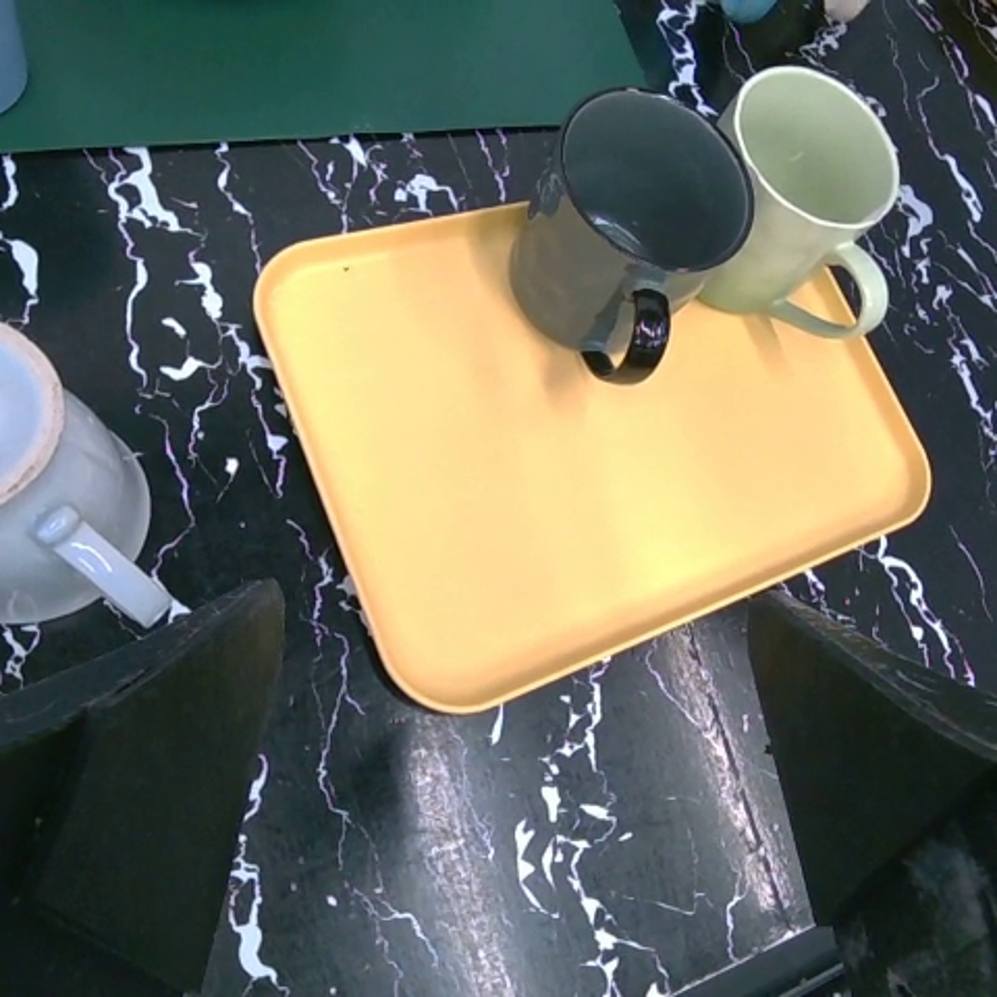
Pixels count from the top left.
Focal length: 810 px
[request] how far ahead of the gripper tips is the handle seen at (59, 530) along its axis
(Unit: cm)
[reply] 7.1 centimetres more.
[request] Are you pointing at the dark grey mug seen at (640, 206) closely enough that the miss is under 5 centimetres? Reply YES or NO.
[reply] NO.
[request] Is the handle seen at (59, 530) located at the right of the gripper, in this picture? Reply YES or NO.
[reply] NO.
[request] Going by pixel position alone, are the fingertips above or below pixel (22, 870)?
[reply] In the 2D image, the fingertips are above pixel (22, 870).
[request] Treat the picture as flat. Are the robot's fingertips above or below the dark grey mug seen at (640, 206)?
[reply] In the picture, the robot's fingertips are below the dark grey mug seen at (640, 206).
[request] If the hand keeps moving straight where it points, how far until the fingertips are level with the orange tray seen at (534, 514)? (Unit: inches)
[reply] The orange tray seen at (534, 514): 6.0 inches.
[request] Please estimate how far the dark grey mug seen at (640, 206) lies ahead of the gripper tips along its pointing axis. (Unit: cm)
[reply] 28.1 centimetres forward.
